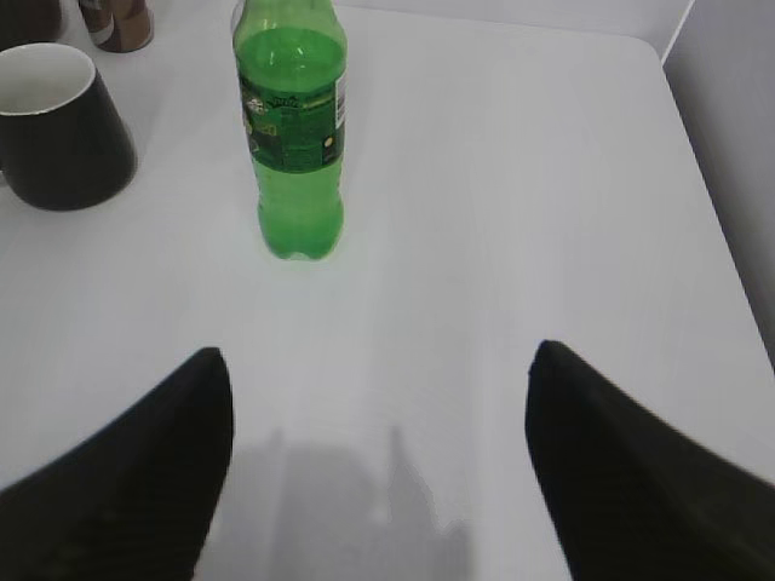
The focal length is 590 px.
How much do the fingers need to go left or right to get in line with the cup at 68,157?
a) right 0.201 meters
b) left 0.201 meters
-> b
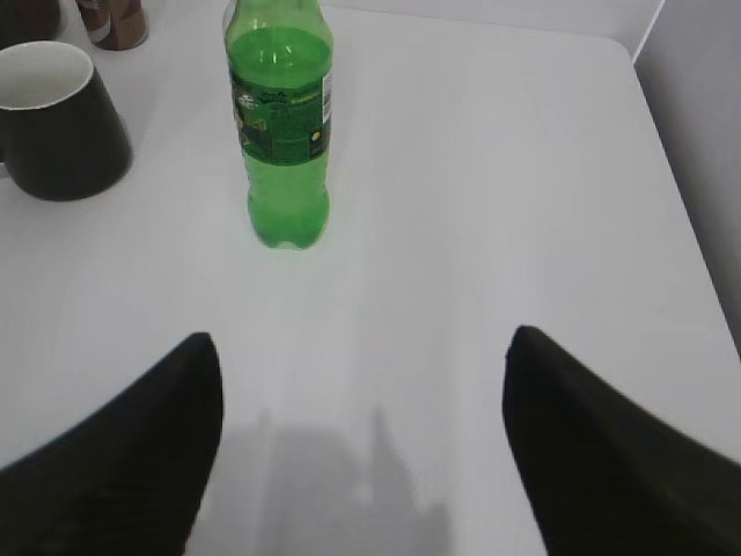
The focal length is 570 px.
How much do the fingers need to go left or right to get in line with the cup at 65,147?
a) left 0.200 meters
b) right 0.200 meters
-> a
